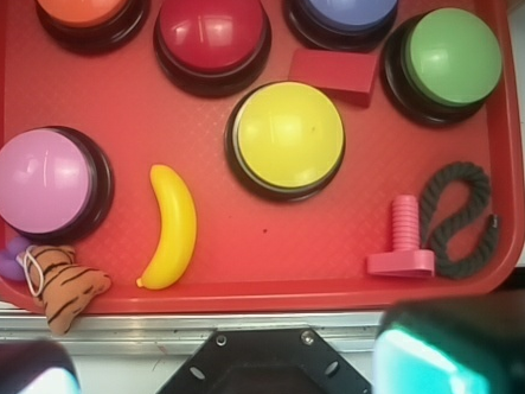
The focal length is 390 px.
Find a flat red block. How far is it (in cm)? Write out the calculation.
Pixel: (335, 77)
Opposite edges: (288, 76), (375, 80)
Size in the image = sqrt((375 - 288)**2 + (80 - 76)**2) = 87 px
Physical size ~ 6.3 cm
Depth = focal length * physical size / size in the image = 390 * 6.3 / 87 = 28.2 cm
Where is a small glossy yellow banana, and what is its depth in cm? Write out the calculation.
Pixel: (171, 227)
Opposite edges: (163, 289), (177, 173)
Size in the image = sqrt((177 - 163)**2 + (289 - 173)**2) = 117 px
Physical size ~ 8.2 cm
Depth = focal length * physical size / size in the image = 390 * 8.2 / 117 = 27.3 cm
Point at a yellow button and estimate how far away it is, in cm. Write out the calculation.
Pixel: (289, 137)
Opposite edges: (226, 140), (344, 140)
Size in the image = 344 - 226 = 118 px
Physical size ~ 8.0 cm
Depth = focal length * physical size / size in the image = 390 * 8.0 / 118 = 26.4 cm
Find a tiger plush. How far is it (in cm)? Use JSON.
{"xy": [65, 284], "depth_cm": 25.3}
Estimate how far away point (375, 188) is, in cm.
29.5
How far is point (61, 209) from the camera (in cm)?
25.7
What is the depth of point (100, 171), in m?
0.272
